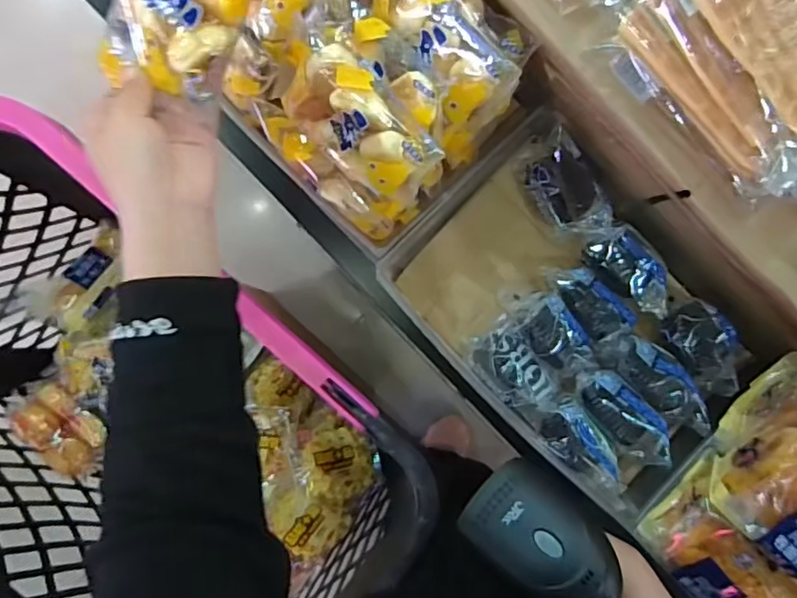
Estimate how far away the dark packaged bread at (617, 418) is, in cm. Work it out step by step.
Endpoints: (583, 372), (670, 465)
True span ≈ 10.6 cm
Span in the image = sqrt((670 - 583)^2 + (465 - 372)^2) = 127 px
Focal length ≈ 590 px
Depth = focal length * true span / span in the image = 590 * 10.6 / 127 = 49.2 cm
